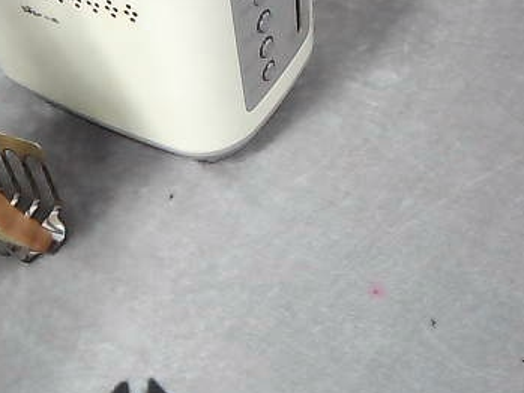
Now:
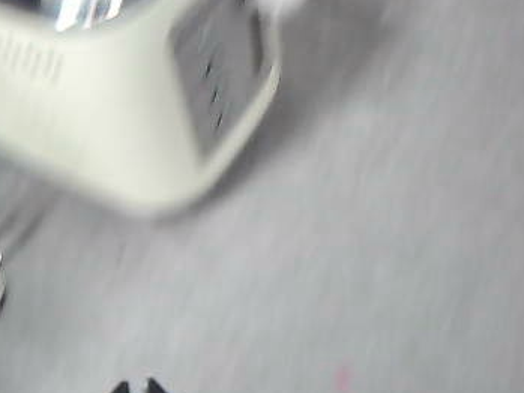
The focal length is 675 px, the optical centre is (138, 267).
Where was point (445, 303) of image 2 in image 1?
[462, 230]
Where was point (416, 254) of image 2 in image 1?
[436, 190]
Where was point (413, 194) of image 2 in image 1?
[433, 140]
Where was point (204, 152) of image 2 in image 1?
[251, 101]
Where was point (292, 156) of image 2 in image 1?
[324, 110]
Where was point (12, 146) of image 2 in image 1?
[72, 102]
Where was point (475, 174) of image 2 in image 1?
[487, 123]
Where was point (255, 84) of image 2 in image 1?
[295, 43]
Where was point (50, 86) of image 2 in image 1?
[124, 32]
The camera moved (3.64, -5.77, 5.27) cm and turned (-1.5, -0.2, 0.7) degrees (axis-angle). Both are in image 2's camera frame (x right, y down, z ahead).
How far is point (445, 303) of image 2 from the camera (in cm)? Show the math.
Match in image 1: (462, 230)
Lens distortion: small
With the camera's turn undone = (462, 230) rotated by (1.5, 0.2, -0.7) degrees = (465, 208)
Parallax in y = 208 - 303 = -95 px
Pixels from centre = 208 - 267 = -59 px
Depth = (focal length * move down - pixels from centre * move ahead) / parallax = (675 * (-5.77) - (-59) * 5.27) / (-95) = (-3894.75 - (-310.93)) / (-95) = -3583.82 / (-95) = 37.7 cm
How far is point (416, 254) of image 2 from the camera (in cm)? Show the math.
Match in image 1: (436, 190)
Lens distortion: small
With the camera's turn undone = (436, 190) rotated by (1.5, 0.2, -0.7) degrees = (439, 168)
Parallax in y = 168 - 254 = -86 px
Pixels from centre = 168 - 267 = -99 px
Depth = (focal length * move down - pixels from centre * move ahead) / parallax = (675 * (-5.77) - (-99) * 5.27) / (-86) = (-3894.75 - (-521.73)) / (-86) = -3373.02 / (-86) = 39.2 cm
